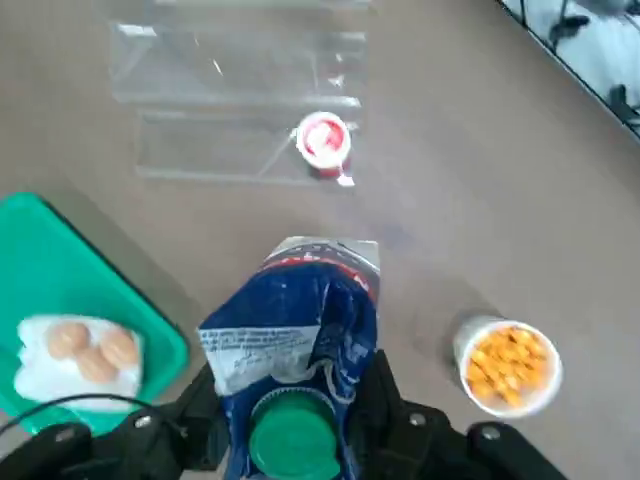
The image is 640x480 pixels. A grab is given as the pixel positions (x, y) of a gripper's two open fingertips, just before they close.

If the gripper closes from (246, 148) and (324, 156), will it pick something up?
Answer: No

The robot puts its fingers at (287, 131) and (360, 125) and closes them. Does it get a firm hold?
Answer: Yes

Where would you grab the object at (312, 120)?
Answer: [[294, 155], [356, 134]]

